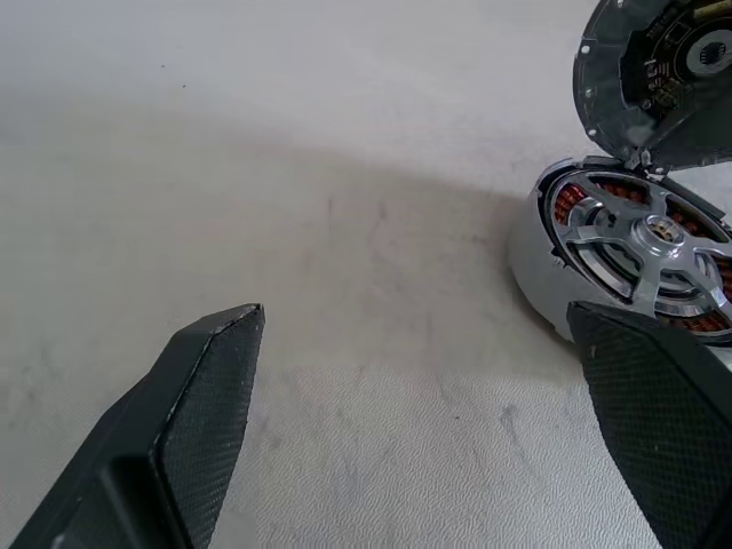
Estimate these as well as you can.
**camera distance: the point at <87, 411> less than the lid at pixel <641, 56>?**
Yes.

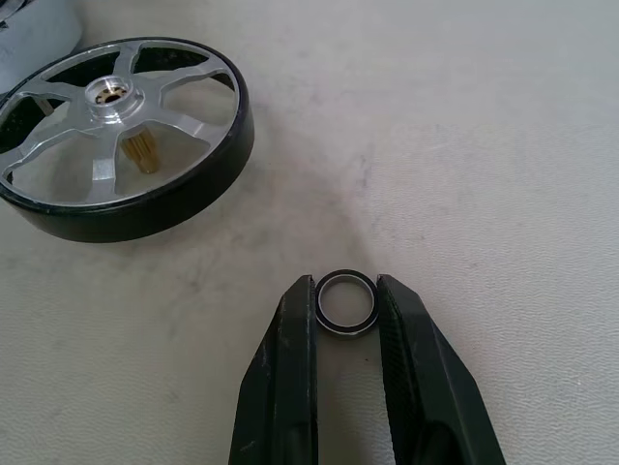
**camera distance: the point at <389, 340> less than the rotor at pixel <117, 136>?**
Yes.

